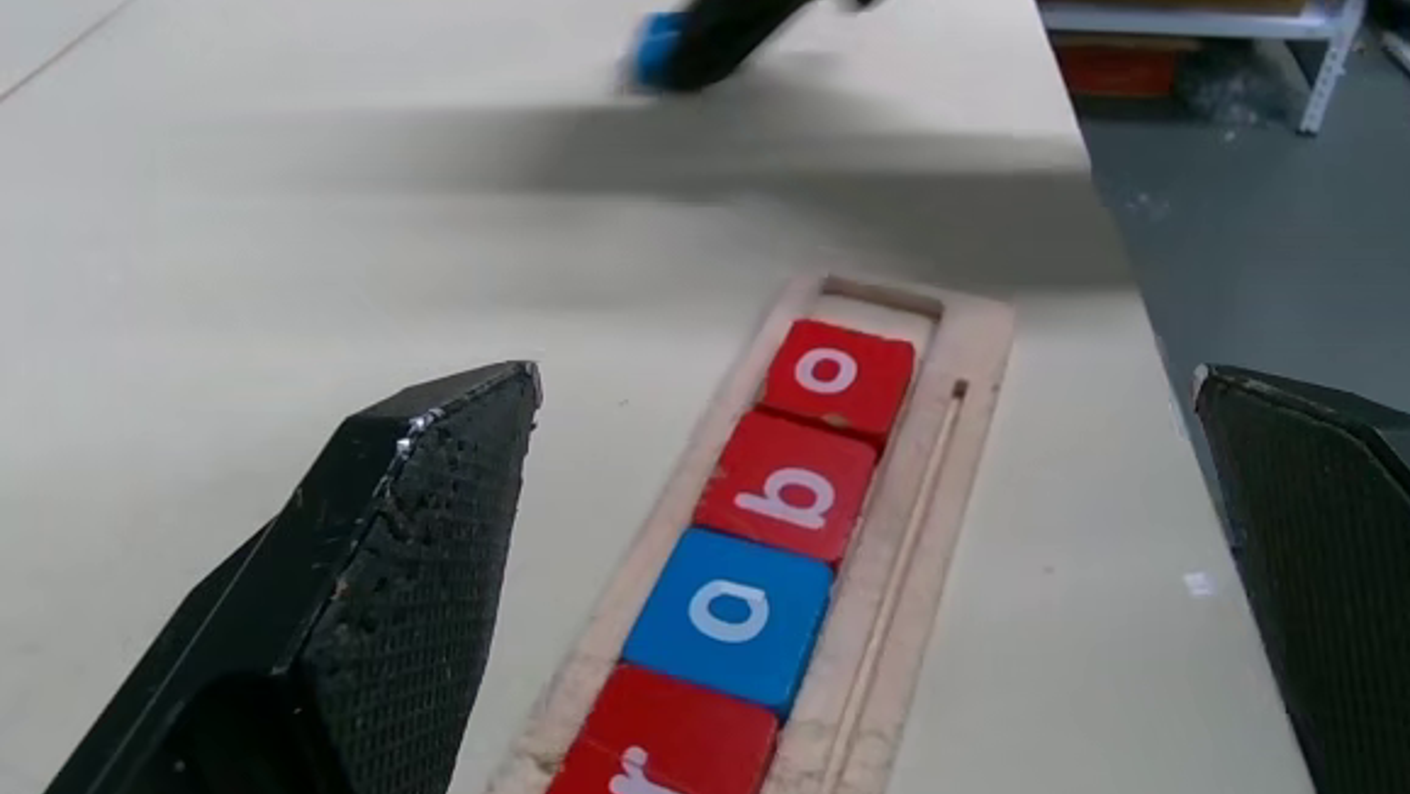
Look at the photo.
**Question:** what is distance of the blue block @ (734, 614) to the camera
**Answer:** 0.176 metres

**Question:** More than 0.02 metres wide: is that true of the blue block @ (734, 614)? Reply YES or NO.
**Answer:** YES

